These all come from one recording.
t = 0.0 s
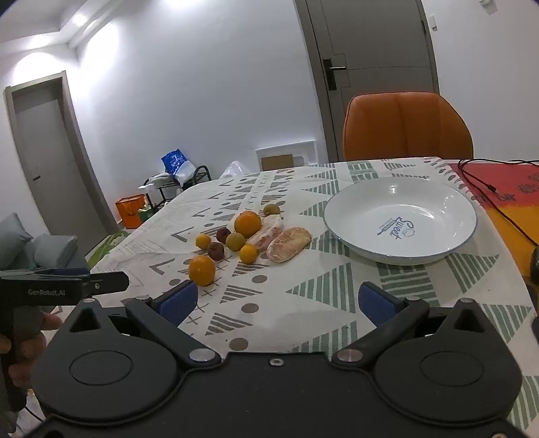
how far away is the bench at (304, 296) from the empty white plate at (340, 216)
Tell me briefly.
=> Roughly 135mm.
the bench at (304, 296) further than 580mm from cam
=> No.
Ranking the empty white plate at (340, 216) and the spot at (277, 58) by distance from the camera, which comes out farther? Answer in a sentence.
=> The spot at (277, 58) is further.
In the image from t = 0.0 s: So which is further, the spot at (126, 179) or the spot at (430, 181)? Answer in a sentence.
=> The farther one is the spot at (126, 179).
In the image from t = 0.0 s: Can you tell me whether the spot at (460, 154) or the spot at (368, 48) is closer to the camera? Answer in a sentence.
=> The spot at (460, 154) is closer.
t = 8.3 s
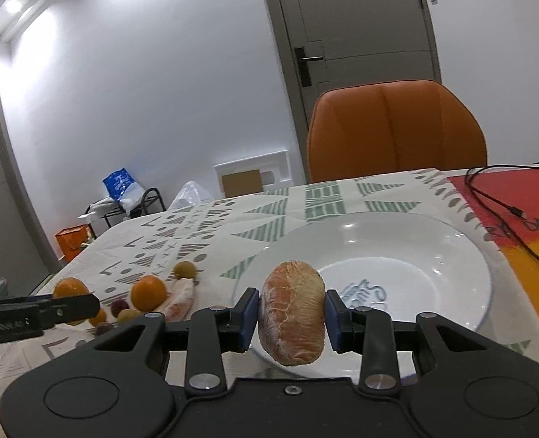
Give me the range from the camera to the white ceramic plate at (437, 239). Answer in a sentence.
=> That's 245mm.
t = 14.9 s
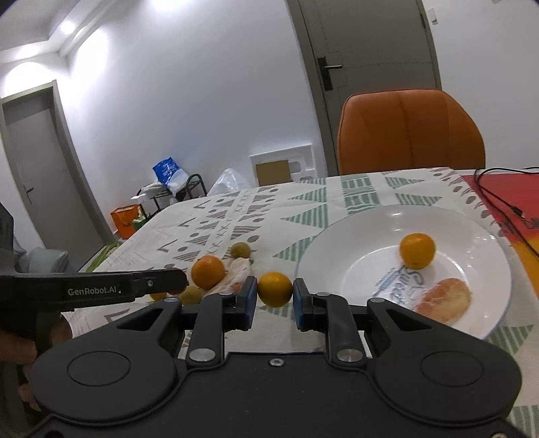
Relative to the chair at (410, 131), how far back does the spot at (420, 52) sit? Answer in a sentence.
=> Depth difference is 480mm.
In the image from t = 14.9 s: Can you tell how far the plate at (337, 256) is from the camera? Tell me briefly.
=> Maybe 264mm.
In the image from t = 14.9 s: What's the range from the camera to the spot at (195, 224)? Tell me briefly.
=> 475mm, roughly.
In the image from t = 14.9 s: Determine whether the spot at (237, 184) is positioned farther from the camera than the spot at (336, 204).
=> Yes.
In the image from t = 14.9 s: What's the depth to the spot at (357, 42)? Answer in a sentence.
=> The depth is 1229mm.
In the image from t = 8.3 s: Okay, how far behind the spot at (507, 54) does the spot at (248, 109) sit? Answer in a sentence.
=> It's 985mm deeper.
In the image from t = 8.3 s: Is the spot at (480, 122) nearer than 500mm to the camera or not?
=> No.
